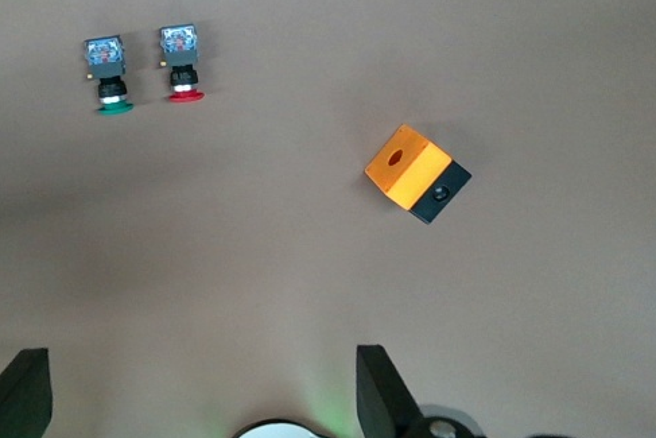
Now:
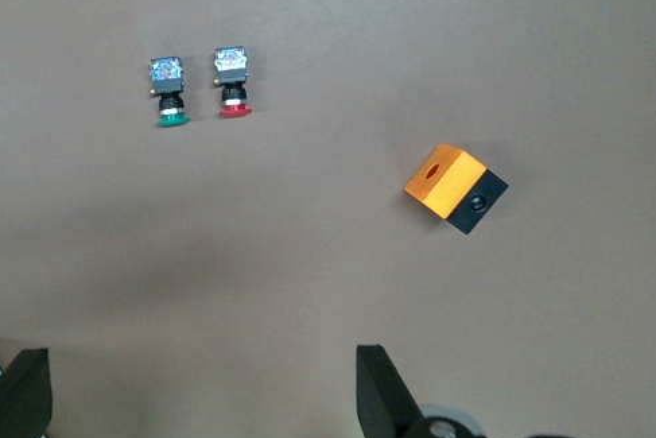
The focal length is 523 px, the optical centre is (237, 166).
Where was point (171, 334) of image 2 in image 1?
[125, 322]
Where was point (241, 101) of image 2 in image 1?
[192, 87]
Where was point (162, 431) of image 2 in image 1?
[120, 410]
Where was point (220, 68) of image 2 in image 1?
[167, 49]
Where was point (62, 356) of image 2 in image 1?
[10, 350]
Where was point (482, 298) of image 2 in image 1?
[434, 271]
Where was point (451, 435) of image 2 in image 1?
on the gripper
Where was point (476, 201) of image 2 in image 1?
[439, 191]
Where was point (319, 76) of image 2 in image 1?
[278, 53]
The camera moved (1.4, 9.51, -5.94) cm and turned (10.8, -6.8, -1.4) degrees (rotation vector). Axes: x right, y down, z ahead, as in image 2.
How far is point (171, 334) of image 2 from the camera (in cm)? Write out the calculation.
Same point in image 1: (125, 322)
Lens distortion: small
Corrected for the turn = (125, 322) rotated by (-10.8, 6.8, 1.4) degrees = (177, 431)
Disparity in y = 431 - 334 = 97 px
Pixels from centre = 431 - 166 = 265 px
Depth = (focal length * move down - pixels from centre * move ahead) / disparity = (523 * 9.51 - 265 * (-5.94)) / 97 = (4973.73 - (-1574.1)) / 97 = 6547.83 / 97 = 67.5 cm
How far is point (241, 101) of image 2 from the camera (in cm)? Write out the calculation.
Same point in image 1: (192, 87)
Lens distortion: small
Corrected for the turn = (192, 87) rotated by (-10.8, 6.8, 1.4) degrees = (255, 186)
Disparity in y = 186 - 101 = 85 px
Pixels from centre = 186 - 166 = 20 px
Depth = (focal length * move down - pixels from centre * move ahead) / disparity = (523 * 9.51 - 20 * (-5.94)) / 85 = (4973.73 - (-118.8)) / 85 = 5092.53 / 85 = 59.9 cm
